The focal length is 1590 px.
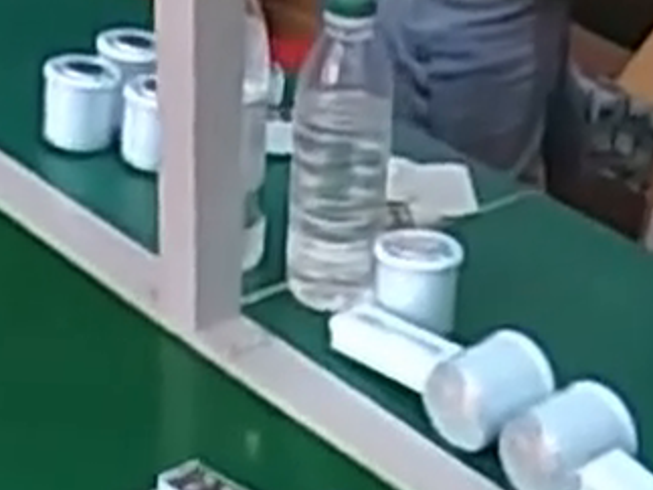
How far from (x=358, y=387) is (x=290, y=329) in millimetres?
86

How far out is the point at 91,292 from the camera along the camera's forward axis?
114.6 centimetres

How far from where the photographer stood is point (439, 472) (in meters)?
0.90

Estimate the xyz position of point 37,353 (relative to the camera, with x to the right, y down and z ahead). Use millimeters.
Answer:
(-212, 80, 1198)

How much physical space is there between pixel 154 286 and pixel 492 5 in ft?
2.08

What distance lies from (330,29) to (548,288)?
339 millimetres

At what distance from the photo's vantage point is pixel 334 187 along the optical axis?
1017 mm

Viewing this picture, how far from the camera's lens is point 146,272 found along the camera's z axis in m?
1.10

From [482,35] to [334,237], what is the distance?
0.60 metres

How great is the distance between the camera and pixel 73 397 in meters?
1.19

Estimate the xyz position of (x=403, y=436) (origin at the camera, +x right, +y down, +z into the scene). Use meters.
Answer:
(0.045, 0.111, 0.927)

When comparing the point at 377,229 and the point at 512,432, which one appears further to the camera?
the point at 377,229

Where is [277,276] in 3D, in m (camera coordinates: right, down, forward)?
(-0.032, 0.021, 1.071)

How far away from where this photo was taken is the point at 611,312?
3.995ft

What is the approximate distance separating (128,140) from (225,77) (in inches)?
7.12

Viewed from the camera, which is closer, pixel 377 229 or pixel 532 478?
pixel 532 478

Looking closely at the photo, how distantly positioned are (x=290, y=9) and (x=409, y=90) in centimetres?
40.7

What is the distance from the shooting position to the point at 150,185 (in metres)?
1.20

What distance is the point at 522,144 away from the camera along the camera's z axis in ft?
5.60

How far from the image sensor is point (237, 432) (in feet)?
3.68
